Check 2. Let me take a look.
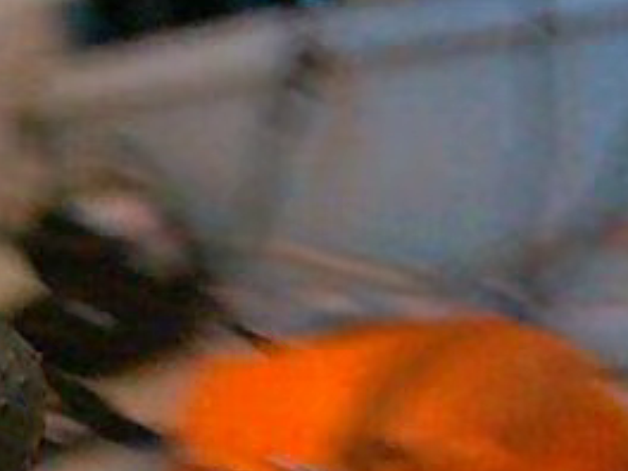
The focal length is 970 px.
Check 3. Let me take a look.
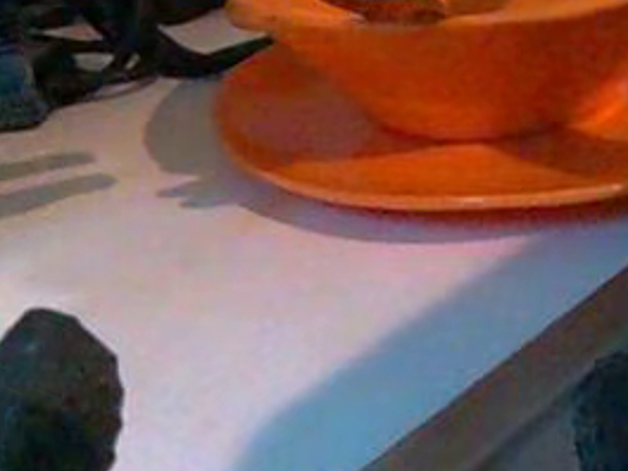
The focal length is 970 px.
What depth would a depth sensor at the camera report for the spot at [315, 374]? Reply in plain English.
9.2 in.
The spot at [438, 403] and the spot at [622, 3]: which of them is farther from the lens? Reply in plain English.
The spot at [622, 3] is the farther one.
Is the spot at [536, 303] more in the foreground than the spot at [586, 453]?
no
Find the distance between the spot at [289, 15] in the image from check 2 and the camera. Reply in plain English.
24.2 in or so.
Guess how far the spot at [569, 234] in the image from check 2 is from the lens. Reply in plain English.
It's about 20.4 in away.
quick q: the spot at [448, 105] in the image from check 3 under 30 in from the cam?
yes
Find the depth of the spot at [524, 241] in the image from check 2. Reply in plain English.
Somewhere near 21.1 in.
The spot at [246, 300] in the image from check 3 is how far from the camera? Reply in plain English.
10.7 in or so.
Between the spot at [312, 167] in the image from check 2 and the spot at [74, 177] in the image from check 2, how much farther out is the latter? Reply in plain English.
Around 6.0 in deeper.
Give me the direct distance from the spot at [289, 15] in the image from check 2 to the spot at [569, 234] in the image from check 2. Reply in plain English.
~9.1 in
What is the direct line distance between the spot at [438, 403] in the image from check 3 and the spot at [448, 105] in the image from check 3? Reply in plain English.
I'd say 5.0 in.
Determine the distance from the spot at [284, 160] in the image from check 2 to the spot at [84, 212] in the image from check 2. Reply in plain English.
Around 6.6 in.
